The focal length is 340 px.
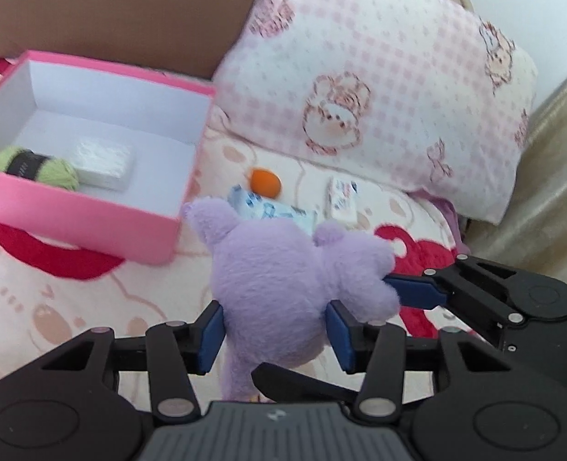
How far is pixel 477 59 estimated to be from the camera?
1.641ft

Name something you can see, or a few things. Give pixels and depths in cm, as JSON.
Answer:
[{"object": "fluffy purple plush toy", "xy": [289, 289], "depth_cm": 14.8}, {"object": "open pink cardboard box", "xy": [55, 202], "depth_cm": 27.4}]

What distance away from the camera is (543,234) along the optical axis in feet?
2.340

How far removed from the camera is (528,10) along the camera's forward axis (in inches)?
19.94

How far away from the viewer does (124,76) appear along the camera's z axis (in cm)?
37.8

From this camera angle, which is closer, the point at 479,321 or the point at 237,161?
the point at 479,321

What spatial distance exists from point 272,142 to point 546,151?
742 millimetres

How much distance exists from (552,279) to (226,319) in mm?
174

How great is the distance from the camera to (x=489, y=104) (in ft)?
1.782

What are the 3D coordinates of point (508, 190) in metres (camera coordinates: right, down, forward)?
(0.503, -0.087, 0.645)

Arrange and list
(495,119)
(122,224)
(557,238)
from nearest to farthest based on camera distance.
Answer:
1. (122,224)
2. (495,119)
3. (557,238)

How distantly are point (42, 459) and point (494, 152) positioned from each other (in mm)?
746

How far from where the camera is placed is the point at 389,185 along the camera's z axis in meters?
0.595

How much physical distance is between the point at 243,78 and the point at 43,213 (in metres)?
0.338

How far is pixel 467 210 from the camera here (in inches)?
25.58

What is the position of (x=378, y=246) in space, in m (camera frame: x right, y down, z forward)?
(0.052, 0.009, 0.185)

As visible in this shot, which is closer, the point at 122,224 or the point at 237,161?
the point at 122,224

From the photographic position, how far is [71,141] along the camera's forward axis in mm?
409
